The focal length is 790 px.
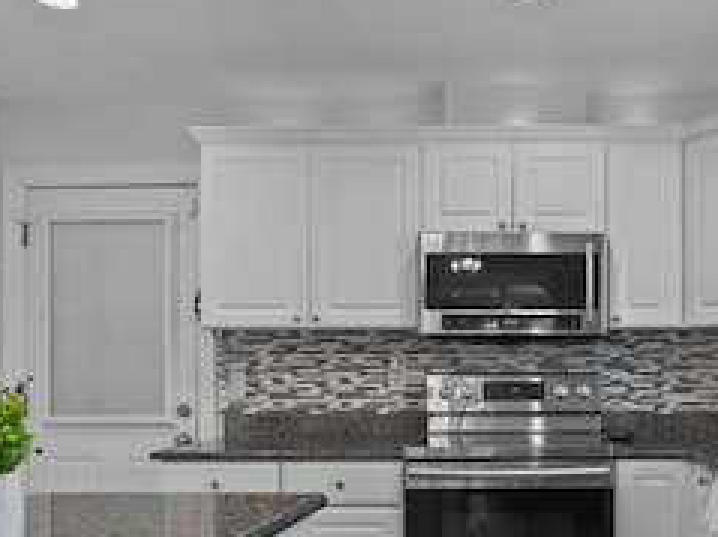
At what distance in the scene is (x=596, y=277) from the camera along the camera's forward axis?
123 inches

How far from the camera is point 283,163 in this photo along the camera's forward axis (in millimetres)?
3542

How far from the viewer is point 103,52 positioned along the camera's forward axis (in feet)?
11.8

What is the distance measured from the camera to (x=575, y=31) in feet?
9.76

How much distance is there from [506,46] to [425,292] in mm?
1026

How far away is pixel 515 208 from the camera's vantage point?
3277 millimetres

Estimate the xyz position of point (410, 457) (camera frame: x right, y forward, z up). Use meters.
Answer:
(0.21, 2.88, -0.71)

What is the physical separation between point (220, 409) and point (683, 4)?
105 inches

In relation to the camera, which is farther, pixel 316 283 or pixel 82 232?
pixel 82 232

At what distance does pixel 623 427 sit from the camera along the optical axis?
130 inches

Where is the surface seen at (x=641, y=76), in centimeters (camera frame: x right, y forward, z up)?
(123, 332, 83)

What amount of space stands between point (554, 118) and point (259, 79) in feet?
4.29

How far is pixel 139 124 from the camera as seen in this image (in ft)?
13.7

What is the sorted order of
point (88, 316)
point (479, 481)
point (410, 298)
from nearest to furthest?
point (479, 481)
point (410, 298)
point (88, 316)

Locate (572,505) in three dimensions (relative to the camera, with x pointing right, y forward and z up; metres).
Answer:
(0.78, 2.70, -0.87)

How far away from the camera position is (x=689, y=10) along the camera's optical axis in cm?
273

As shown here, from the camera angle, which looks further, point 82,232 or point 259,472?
point 82,232

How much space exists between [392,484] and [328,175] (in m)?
1.34

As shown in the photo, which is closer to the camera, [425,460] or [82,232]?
[425,460]

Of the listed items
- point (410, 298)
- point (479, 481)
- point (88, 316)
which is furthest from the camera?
point (88, 316)

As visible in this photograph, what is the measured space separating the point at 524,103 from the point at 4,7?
195 cm

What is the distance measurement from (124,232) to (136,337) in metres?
0.51

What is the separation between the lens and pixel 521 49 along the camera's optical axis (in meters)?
3.18
